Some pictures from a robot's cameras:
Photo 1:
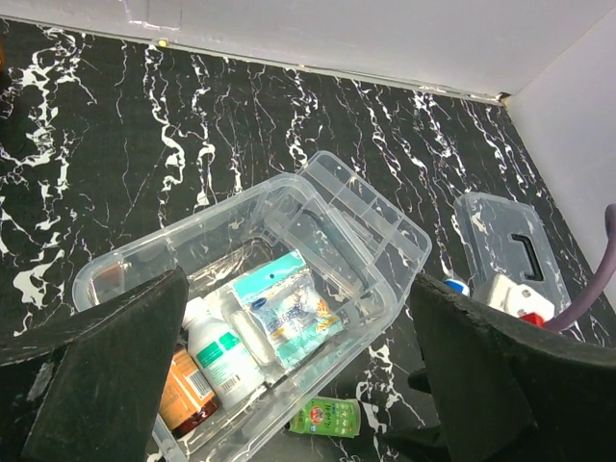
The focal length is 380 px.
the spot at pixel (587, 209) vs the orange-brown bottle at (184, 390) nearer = the orange-brown bottle at (184, 390)
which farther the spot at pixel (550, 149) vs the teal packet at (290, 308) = the spot at pixel (550, 149)
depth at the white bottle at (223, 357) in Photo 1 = 33cm
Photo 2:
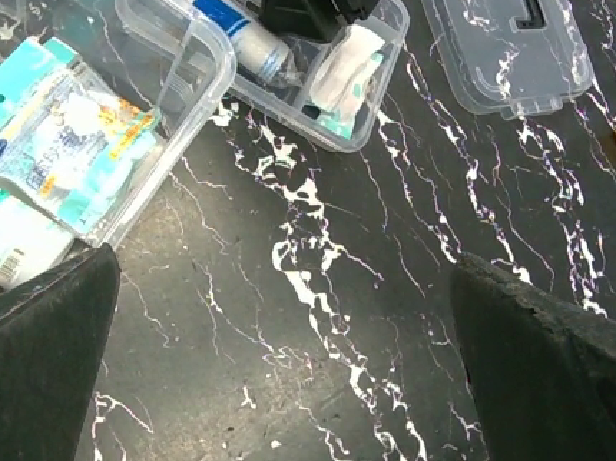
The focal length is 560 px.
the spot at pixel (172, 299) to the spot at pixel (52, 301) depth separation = 25cm
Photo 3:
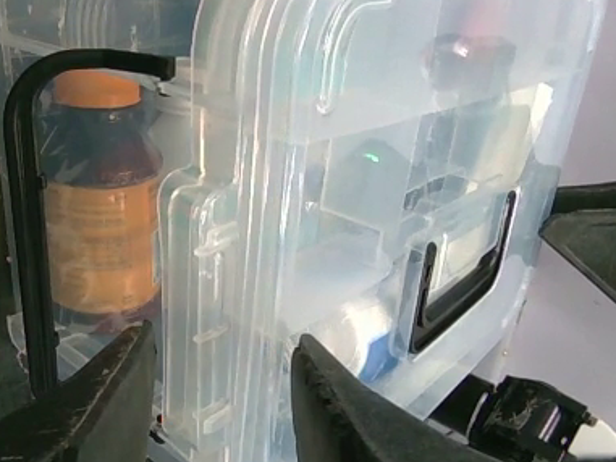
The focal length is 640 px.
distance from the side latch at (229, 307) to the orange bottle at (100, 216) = 9cm
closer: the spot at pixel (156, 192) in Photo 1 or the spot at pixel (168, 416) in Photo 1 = the spot at pixel (168, 416) in Photo 1
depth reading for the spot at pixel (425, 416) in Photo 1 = 42cm
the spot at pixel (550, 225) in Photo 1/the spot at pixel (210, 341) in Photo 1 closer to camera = the spot at pixel (210, 341) in Photo 1
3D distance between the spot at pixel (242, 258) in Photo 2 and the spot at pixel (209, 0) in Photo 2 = 18cm
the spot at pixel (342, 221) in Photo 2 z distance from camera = 43cm
